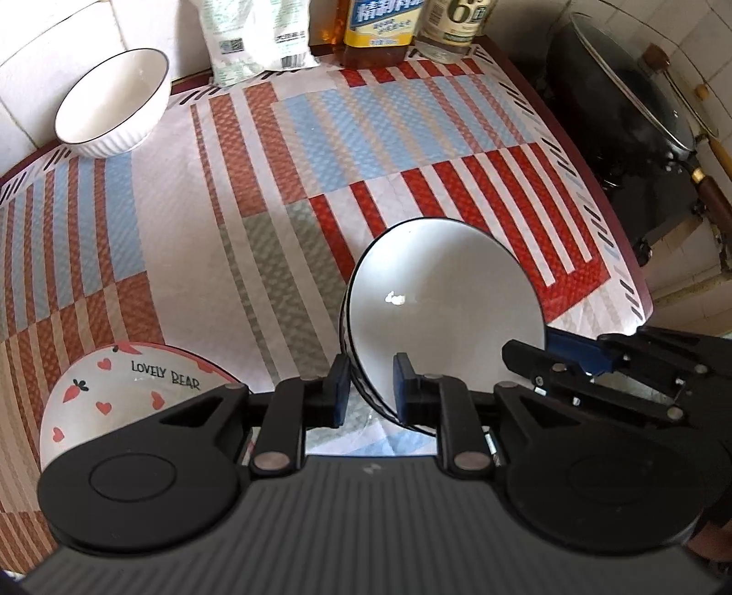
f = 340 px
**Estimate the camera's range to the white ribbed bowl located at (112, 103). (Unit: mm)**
~219 mm

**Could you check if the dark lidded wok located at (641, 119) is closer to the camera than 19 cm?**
no

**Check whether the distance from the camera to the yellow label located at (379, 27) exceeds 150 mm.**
yes

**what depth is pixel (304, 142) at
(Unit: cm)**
~27 cm

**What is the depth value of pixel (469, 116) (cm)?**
~32 cm

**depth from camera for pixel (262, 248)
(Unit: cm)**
~24 cm

